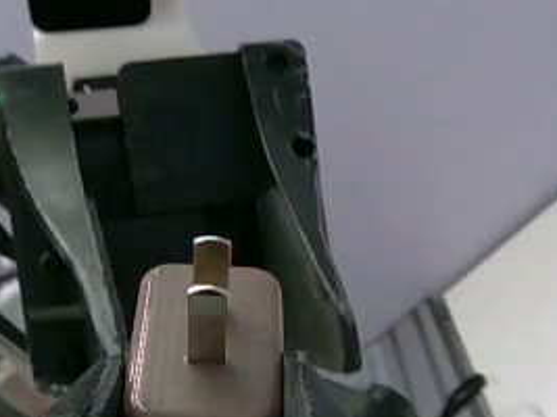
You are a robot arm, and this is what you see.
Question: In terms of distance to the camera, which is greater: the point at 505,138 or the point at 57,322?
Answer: the point at 505,138

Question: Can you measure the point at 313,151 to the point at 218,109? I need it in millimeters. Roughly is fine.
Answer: 39 millimeters

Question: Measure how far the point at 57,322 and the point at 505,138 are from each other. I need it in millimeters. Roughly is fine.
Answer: 575 millimeters

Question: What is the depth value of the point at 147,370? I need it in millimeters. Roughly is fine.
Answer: 126 millimeters

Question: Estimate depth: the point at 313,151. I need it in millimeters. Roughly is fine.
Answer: 247 millimeters

